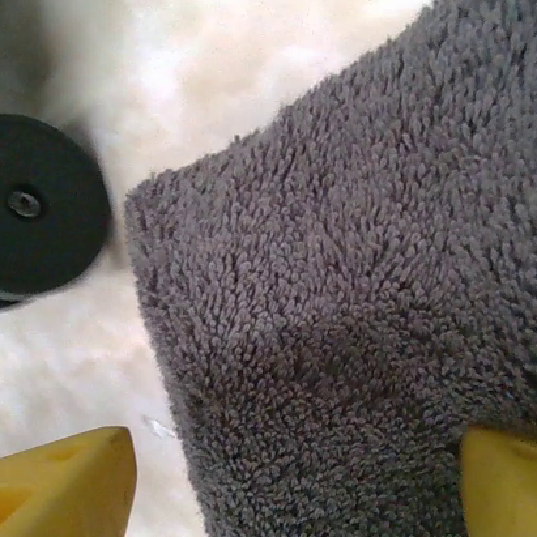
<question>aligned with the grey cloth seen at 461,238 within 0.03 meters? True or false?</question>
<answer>False.</answer>
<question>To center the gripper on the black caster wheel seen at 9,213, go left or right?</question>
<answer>Left.</answer>
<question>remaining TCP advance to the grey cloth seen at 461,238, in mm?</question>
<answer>17 millimeters.</answer>
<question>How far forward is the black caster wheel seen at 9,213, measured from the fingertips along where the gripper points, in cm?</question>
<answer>7.2 centimeters.</answer>
